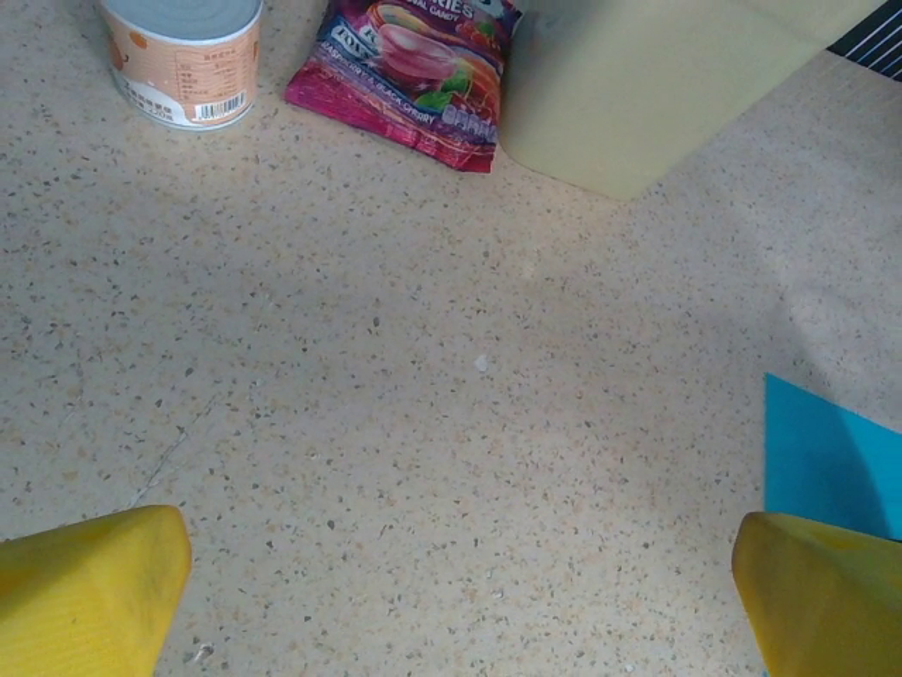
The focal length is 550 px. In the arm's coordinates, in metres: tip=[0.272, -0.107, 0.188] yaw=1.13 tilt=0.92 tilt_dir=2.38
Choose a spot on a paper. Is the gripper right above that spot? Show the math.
Paper: pixel (832, 459)
Going straight down, the gripper lands at: (308, 551)
Gap right in the image ≈ 0.355 m
Gap up in the image ≈ 0.066 m
Image right, in the arm's axes = (cos(yaw), sin(yaw)) = (cos(1.13), sin(1.13)) = (0.427, 0.904)
Image up, in the arm's axes = (-sin(yaw), cos(yaw)) = (-0.904, 0.427)
Move = gap right * image right + gap up * image up = 0.355 * (0.427, 0.904) + 0.066 * (-0.904, 0.427) = (0.092, 0.349) m
Goal = tip + move = (0.272, -0.107) + (0.092, 0.349) = (0.364, 0.242) m
Distance to move = sqrt(0.092^2 + 0.349^2) = 0.361 m
Lined up (within 0.02 m)? 0.361 >= 0.02, so no
